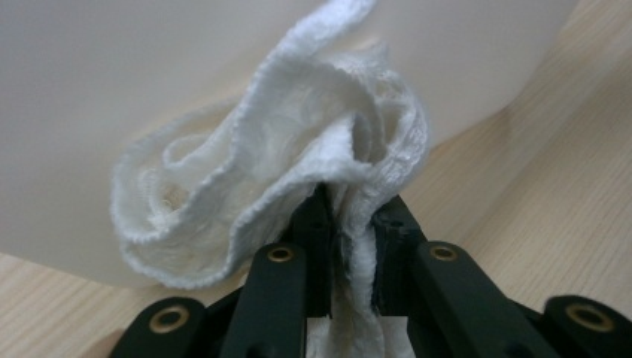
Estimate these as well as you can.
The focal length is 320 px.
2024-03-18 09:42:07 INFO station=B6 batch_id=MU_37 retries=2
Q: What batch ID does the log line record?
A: The log line records the batch ID MU_37.
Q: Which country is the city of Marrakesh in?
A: Morocco
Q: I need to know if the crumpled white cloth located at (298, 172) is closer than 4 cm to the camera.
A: no
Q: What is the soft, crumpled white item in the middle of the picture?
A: A cloth
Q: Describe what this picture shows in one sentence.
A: A black gripper pinches a crumpled white cloth in front of a smooth pale object on a light wood-grain surface.
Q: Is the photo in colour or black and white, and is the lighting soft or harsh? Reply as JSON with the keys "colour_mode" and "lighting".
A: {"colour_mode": "colour", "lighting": "soft"}
